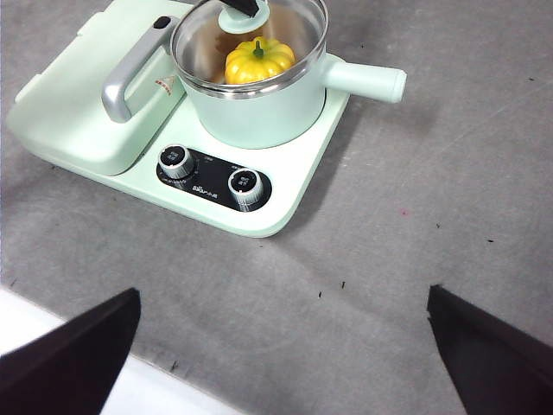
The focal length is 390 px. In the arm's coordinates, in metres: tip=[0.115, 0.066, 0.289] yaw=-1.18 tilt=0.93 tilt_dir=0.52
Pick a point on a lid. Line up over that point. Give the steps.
Lid: at (296, 22)
Going straight down, the gripper lands at: (331, 395)
Error right in the picture ≈ -0.012 m
Error up in the picture ≈ 0.347 m
Picture right, in the arm's axes = (cos(yaw), sin(yaw)) = (cos(-1.18), sin(-1.18)) = (0.381, -0.925)
Picture up, in the arm's axes = (-sin(yaw), cos(yaw)) = (0.925, 0.381)
Move = error right × picture right + error up × picture up = -0.012 × (0.381, -0.925) + 0.347 × (0.925, 0.381) = (0.316, 0.143) m
Target = tip + move = (0.115, 0.066) + (0.316, 0.143) = (0.431, 0.209) m
Distance to move = √(0.316² + 0.143²) = 0.347 m
Lined up already (within 0.02 m)? 0.347 ≥ 0.02, so no
